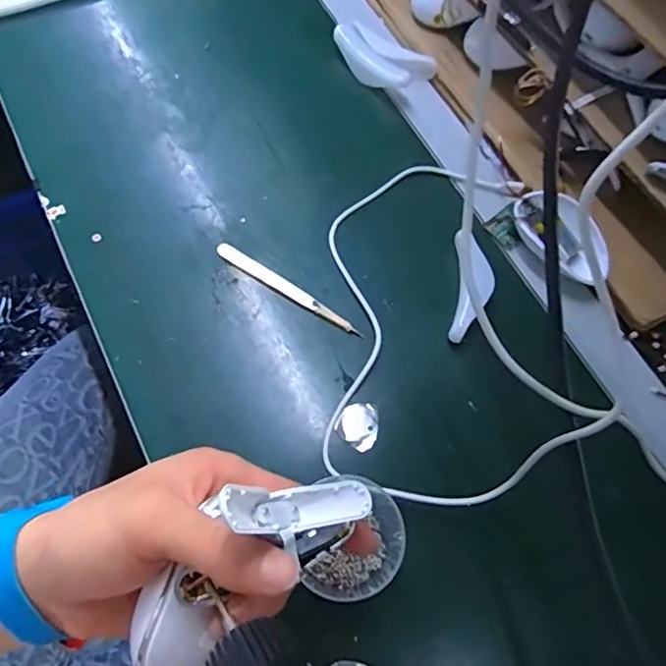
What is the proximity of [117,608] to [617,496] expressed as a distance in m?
0.30

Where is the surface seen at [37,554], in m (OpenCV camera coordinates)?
(-0.123, 0.092, 0.233)

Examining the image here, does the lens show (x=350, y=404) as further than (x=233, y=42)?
No

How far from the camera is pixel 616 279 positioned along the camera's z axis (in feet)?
1.36

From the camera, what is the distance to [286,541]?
0.757 ft

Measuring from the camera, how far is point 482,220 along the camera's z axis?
0.44 meters

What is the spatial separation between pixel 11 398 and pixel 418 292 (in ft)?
1.43

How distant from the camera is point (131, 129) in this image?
466 mm

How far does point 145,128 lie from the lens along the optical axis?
0.47 metres

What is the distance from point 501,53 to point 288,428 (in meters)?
0.38

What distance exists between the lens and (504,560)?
371 millimetres

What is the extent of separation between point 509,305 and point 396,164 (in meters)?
0.15

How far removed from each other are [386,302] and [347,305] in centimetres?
3.0

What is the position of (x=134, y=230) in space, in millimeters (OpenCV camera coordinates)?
(-153, -79, 431)

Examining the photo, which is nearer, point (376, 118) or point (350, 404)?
point (350, 404)

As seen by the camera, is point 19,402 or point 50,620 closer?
point 50,620

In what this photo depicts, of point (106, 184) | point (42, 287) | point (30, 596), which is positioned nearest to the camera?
point (30, 596)

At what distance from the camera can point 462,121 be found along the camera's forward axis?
49.0 centimetres

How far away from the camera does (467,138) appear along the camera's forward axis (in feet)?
1.58

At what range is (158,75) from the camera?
0.49 meters

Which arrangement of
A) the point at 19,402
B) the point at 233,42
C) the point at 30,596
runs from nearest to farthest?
1. the point at 30,596
2. the point at 233,42
3. the point at 19,402

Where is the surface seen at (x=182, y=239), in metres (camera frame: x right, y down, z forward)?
(-0.116, -0.072, 0.429)

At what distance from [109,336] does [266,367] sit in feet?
0.37
